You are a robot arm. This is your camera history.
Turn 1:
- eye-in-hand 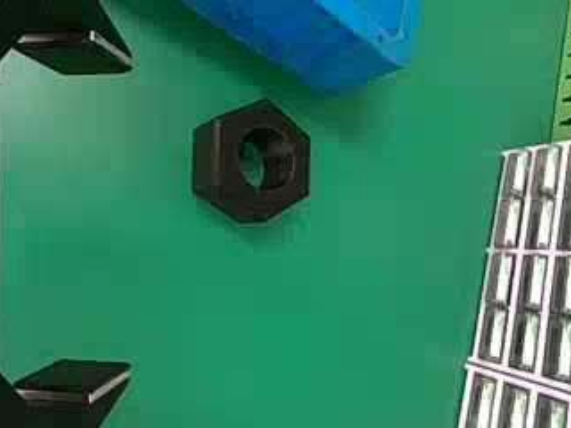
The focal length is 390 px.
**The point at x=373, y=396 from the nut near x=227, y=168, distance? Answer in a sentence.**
It comes to 310 mm.

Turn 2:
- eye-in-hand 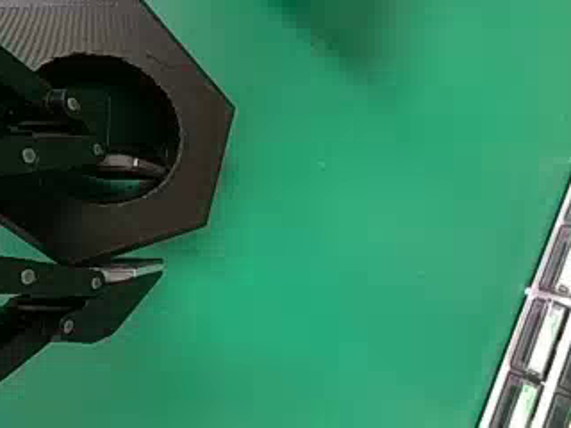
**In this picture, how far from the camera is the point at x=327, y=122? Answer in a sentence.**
I'd estimate 226 mm.

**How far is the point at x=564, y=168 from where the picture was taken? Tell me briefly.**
About 358 mm from the camera.

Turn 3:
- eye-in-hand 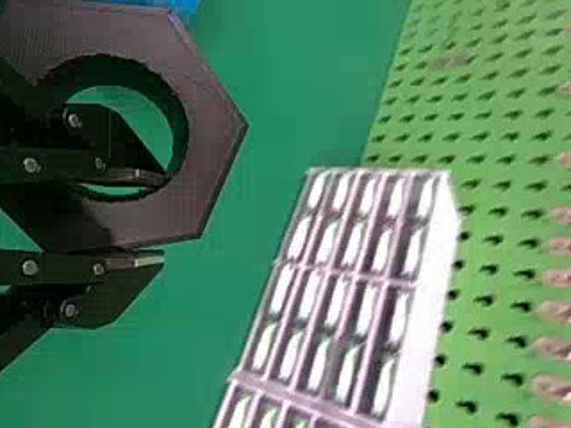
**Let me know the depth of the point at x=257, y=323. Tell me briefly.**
538 mm or so.

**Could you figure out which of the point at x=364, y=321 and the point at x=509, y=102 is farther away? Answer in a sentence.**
I think the point at x=509, y=102.

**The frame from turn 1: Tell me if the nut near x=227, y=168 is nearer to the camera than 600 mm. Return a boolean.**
True

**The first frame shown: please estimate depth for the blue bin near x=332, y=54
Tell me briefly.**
Depth: 321 mm.

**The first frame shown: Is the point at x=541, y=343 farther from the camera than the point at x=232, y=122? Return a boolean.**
True

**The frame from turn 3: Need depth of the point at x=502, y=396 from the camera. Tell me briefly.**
Depth: 478 mm.

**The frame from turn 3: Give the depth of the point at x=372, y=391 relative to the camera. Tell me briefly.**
425 mm, roughly.

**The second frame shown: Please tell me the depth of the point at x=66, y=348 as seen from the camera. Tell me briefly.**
Maybe 174 mm.

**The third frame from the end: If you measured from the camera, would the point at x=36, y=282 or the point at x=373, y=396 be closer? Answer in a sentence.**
It looks like the point at x=36, y=282 is nearer.

